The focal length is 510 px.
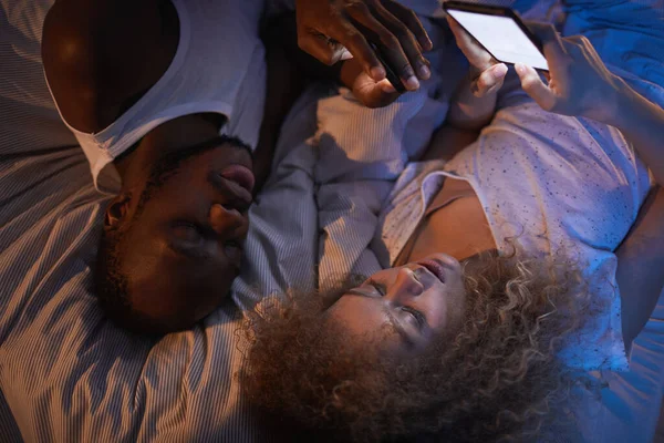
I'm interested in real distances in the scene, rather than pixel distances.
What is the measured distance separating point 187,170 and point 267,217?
248 mm

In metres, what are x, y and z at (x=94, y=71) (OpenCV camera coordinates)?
(-0.48, -0.30, 1.02)

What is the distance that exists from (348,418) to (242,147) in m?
0.60

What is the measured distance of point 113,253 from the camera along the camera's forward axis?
97 centimetres

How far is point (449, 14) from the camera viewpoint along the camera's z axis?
2.92 feet

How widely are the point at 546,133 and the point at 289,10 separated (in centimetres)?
71

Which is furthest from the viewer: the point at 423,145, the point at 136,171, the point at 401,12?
the point at 423,145

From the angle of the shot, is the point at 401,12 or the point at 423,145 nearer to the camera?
the point at 401,12

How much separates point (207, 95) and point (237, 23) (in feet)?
0.71

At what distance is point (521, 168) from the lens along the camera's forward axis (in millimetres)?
1073

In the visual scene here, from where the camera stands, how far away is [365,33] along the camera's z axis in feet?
2.85

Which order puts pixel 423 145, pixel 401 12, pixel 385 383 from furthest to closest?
pixel 423 145, pixel 401 12, pixel 385 383

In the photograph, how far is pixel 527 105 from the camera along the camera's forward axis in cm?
114

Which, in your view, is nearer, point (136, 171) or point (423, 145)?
point (136, 171)

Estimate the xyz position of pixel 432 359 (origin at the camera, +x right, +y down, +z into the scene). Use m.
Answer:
(0.16, 0.22, 0.81)

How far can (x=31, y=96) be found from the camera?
1.15m

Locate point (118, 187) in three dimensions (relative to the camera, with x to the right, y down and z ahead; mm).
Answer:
(-512, -81, 1215)

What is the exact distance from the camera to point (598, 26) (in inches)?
44.1

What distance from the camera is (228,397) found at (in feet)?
3.01

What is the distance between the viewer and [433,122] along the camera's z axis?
126 centimetres

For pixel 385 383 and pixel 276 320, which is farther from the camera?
pixel 276 320

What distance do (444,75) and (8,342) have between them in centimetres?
112

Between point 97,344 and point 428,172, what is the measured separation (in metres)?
0.80
